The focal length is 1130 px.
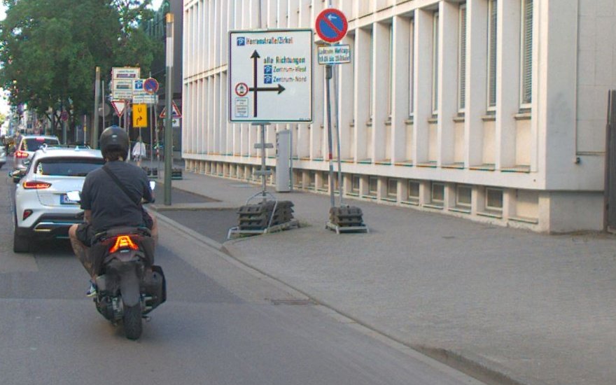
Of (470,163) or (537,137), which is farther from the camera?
(470,163)

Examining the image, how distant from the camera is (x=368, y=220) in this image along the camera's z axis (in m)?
21.0

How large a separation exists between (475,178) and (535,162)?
7.48 ft

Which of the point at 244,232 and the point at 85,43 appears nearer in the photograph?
the point at 244,232

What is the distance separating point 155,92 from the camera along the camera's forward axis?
44.1m

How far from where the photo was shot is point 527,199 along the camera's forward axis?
1908 cm

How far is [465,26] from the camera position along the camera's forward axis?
2154 centimetres

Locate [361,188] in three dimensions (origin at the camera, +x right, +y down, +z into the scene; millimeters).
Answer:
(1238, -90, 26908)

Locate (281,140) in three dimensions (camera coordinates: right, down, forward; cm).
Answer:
(-75, -137, 3147)

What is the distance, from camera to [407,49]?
2423 cm

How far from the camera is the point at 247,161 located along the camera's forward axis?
3903cm

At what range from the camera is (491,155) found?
20.2 meters

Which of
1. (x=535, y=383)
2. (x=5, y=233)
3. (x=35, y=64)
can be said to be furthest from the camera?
(x=35, y=64)

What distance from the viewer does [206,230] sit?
20.9m

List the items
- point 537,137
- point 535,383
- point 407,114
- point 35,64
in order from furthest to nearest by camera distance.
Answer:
point 35,64, point 407,114, point 537,137, point 535,383

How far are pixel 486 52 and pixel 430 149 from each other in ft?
10.1

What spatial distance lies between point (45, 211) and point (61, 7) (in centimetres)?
5391

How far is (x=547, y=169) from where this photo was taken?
1777cm

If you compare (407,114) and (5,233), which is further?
(407,114)

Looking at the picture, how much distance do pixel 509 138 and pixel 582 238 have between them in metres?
2.78

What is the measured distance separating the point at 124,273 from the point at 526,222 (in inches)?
438

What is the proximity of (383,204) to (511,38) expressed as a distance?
6695 mm

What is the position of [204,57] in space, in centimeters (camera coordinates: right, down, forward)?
(-432, -537, 4670)
